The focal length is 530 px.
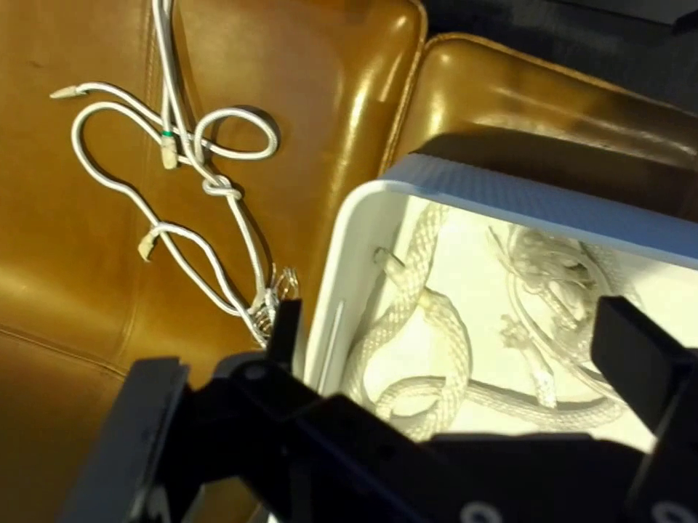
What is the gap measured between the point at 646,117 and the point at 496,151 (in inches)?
4.13

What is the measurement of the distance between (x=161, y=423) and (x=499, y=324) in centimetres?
36.4

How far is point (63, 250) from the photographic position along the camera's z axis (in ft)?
1.749

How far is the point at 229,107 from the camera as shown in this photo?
1.456ft

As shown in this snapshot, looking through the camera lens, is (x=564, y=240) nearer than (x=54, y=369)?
Yes

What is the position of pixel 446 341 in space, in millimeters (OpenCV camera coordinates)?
(80, 66, 438)

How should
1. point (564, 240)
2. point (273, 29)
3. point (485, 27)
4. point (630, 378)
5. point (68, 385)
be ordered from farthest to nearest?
point (485, 27) > point (68, 385) > point (273, 29) > point (564, 240) > point (630, 378)

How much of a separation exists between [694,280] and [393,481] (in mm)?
386

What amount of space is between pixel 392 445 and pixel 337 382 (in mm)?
362

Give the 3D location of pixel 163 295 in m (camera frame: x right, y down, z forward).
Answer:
(-0.181, 0.033, 0.521)

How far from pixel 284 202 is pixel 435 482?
0.396 meters

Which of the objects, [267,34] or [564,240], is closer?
[564,240]

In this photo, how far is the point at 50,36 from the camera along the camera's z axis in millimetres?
468

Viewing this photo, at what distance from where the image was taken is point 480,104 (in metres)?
0.393

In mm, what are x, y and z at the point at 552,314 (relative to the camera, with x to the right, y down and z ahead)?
(157, 41, 410)

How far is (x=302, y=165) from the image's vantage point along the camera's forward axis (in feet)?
1.455

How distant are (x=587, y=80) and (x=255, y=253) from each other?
29.8 centimetres

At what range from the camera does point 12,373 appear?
20.53 inches

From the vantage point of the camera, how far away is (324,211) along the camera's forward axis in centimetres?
45.0

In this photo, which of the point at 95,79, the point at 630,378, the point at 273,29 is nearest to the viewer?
the point at 630,378

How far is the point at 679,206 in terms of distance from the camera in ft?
1.271

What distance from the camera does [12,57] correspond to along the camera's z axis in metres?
0.482

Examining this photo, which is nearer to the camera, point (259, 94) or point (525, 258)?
point (525, 258)
